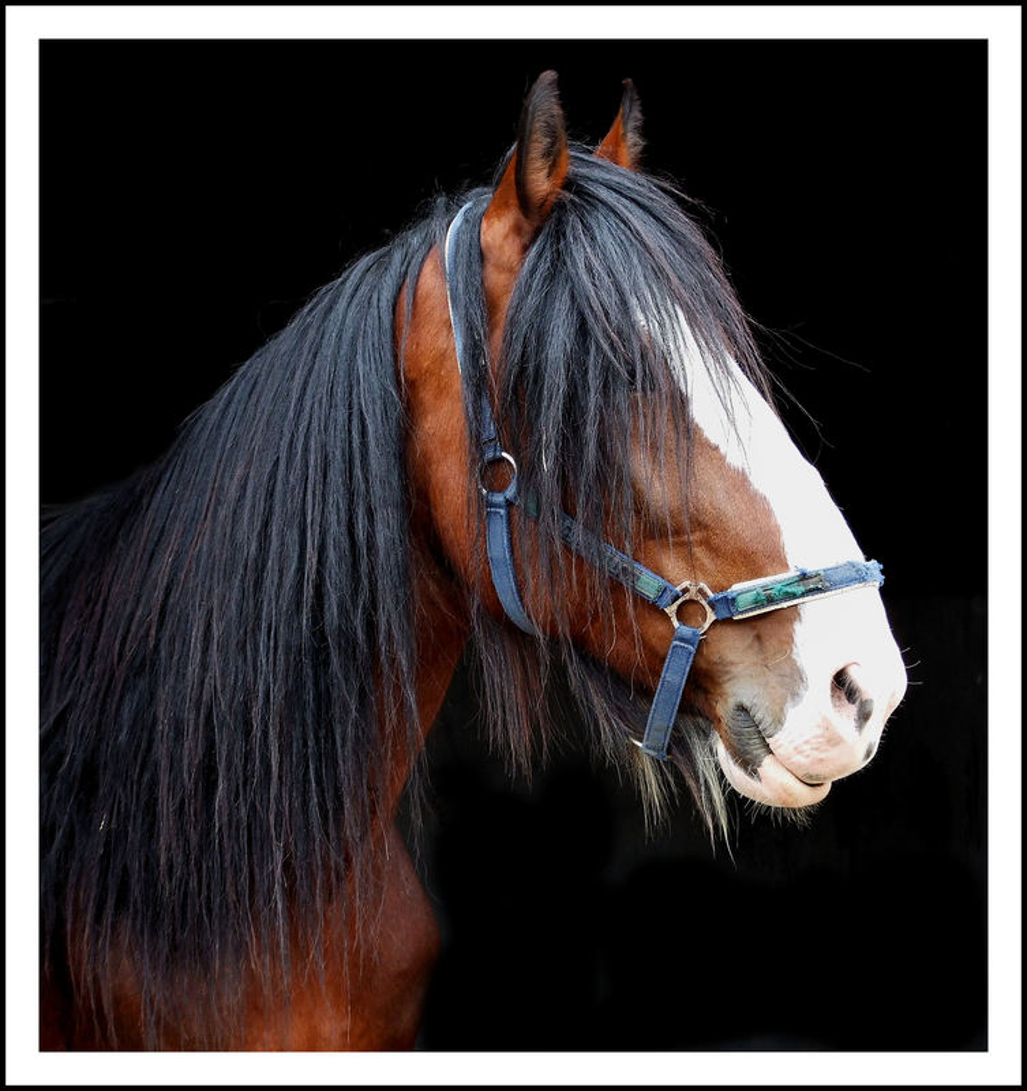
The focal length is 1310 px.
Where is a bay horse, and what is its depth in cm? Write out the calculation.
Pixel: (396, 557)
Edge pixels: (41, 979), (737, 304)
Size in pixels = √((737 - 41)² + (979 - 304)²) = 970 px
Real size ≈ 97.0 cm
Distance from the camera = focal length × real size / size in pixels = 1310 × 97.0 / 970 = 131.0 cm
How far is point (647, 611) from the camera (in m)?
1.26
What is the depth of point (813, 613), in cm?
120.7
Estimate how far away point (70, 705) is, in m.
1.41
